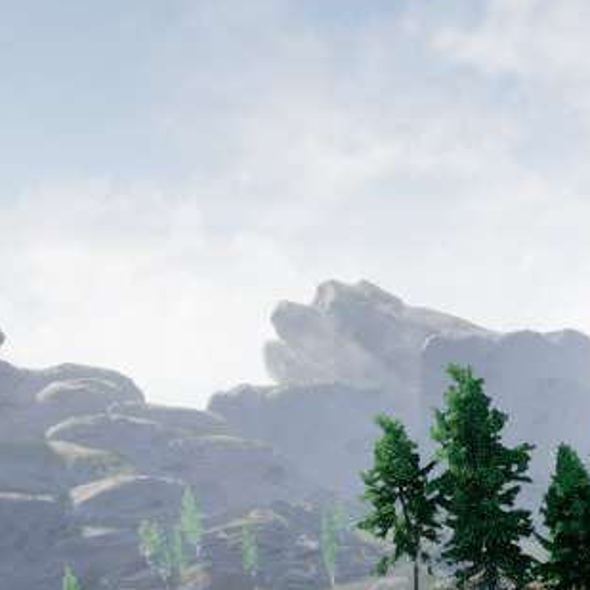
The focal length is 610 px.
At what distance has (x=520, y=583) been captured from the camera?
24025 mm

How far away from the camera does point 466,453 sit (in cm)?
2650

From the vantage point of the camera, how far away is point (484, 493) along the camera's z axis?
27.2 metres

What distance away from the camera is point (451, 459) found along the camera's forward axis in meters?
25.6

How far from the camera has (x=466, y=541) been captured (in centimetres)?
2450

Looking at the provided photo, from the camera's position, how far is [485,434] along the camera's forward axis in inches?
1058
